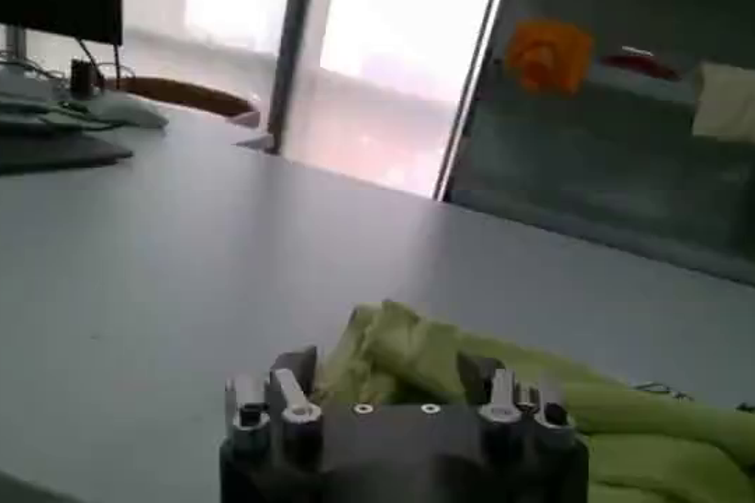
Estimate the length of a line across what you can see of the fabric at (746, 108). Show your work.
Physical span ≈ 15.5 cm
Edges: (741, 141), (753, 70)
Span in pixels = √((753 − 741)² + (141 − 70)²) = 72 px
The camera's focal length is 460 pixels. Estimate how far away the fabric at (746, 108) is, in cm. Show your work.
Distance from the camera = focal length × physical span ÷ span in pixels = 460 × 15.5 ÷ 72 = 99.0 cm
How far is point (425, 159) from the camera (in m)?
1.76
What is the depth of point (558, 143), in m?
1.46
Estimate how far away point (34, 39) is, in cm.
194.4
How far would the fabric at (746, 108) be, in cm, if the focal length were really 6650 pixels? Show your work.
Distance from the camera = focal length × physical span ÷ span in pixels = 6650 × 15.5 ÷ 72 = 1431.6 cm
